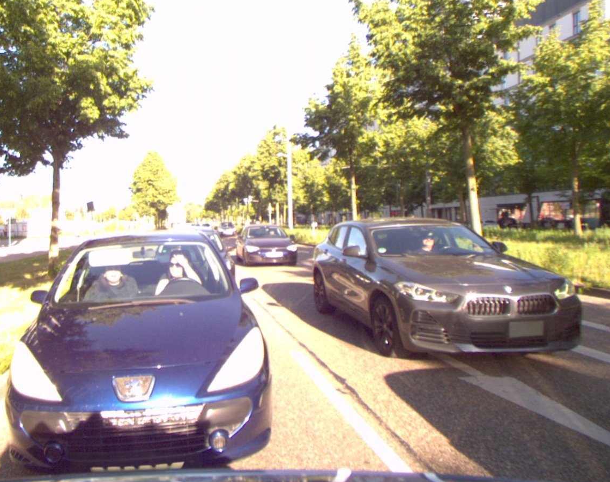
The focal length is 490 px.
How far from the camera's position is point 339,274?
712 cm

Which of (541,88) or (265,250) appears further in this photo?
(541,88)

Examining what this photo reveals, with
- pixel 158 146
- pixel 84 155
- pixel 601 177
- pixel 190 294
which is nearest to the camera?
pixel 190 294

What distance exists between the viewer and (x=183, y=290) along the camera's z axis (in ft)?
14.4

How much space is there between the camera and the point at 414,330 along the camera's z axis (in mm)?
4975

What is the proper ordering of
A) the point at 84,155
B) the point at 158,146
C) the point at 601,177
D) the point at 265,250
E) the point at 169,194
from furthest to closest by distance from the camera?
the point at 158,146 > the point at 169,194 > the point at 601,177 > the point at 265,250 > the point at 84,155

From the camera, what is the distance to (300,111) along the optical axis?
2497cm

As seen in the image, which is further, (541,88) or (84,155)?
(541,88)

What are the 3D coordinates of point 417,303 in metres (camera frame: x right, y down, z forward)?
(1.00, 0.60, 5.24)

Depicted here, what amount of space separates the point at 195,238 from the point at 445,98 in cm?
964

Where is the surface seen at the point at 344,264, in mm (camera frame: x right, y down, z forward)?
(412, 286, 6533)

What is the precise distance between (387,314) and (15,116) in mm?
11375

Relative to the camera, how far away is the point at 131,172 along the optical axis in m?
49.6

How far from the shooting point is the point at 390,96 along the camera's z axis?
54.2 feet

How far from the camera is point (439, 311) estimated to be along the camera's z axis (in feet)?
16.9

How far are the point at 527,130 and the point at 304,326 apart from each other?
25.4 m

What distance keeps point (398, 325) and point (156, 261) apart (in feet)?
8.20

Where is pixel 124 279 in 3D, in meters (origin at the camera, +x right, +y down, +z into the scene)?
(-1.63, 0.35, 4.12)

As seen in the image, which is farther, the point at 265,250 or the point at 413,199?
the point at 413,199

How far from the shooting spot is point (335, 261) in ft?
24.8

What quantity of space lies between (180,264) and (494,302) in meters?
3.00

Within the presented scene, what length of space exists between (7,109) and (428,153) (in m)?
33.2

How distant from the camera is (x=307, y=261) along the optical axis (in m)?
19.2
